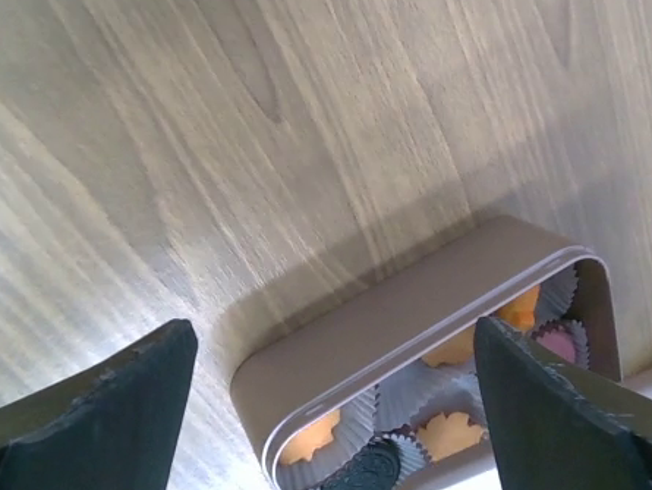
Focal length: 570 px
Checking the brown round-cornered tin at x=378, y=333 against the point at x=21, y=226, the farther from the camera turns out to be the brown round-cornered tin at x=378, y=333.
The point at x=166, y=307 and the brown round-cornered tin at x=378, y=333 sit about 3.7 inches from each other.
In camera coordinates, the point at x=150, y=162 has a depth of 9.0 inches.
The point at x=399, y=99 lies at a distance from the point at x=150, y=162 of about 4.5 inches.
